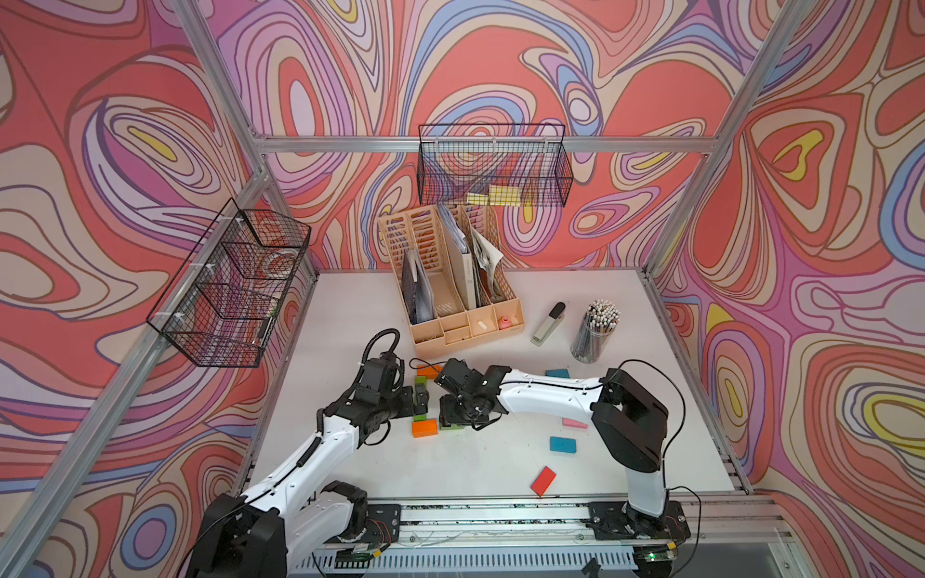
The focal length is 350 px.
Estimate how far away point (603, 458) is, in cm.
84.2
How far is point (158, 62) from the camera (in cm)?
65.9
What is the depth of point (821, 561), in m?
0.680
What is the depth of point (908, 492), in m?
0.537
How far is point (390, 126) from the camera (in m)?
0.907
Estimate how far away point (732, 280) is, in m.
0.884
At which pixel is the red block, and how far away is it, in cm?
(545, 478), 80.5 cm
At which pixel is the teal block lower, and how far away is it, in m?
(567, 446), 0.851 m
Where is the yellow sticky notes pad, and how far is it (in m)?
(507, 196), 0.841 m
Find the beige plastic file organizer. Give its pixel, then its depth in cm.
(456, 286), 105.8 cm
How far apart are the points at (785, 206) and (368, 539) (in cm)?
110.8
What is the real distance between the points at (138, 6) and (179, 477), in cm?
85.4
